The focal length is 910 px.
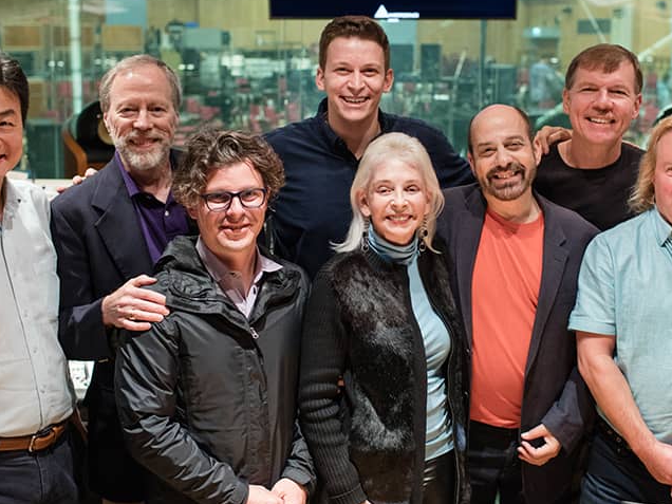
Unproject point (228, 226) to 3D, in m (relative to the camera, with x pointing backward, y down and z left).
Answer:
(-2.26, -0.06, 0.26)

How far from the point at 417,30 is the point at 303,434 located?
4.58 meters

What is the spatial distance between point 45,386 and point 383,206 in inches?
38.2

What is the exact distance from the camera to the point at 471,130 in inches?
105

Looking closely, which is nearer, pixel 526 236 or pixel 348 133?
pixel 526 236

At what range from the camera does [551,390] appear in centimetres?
249

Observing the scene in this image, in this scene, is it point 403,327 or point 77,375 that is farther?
point 77,375

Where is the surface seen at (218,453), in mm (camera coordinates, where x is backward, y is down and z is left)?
(-2232, 485, 282)

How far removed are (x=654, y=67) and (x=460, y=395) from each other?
16.1 ft

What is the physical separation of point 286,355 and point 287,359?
0.5 inches

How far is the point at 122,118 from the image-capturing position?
267 cm

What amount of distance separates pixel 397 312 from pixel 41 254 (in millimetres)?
944

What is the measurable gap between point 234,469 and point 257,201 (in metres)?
0.66

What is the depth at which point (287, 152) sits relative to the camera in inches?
121

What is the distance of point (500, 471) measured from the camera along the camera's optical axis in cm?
258

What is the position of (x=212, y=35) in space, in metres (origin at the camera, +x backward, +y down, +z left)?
(-6.57, -1.56, 0.88)

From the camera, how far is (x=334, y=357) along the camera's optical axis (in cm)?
234

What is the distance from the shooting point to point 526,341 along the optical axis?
99.0 inches

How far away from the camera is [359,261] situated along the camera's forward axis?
95.2 inches

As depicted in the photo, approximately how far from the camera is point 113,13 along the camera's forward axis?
646cm
